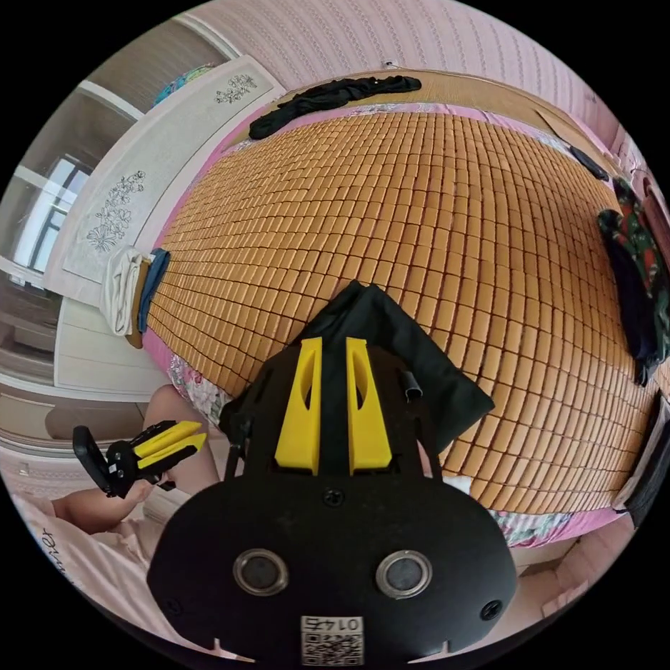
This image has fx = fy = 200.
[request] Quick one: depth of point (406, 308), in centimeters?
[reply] 25.5 cm
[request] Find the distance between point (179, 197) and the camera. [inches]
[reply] 29.5 in
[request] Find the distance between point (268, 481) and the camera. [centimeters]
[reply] 4.6 cm
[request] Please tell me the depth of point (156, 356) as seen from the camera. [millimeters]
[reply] 510 mm
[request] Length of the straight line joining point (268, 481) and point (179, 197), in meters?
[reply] 1.365 m
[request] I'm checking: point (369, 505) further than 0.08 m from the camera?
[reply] no
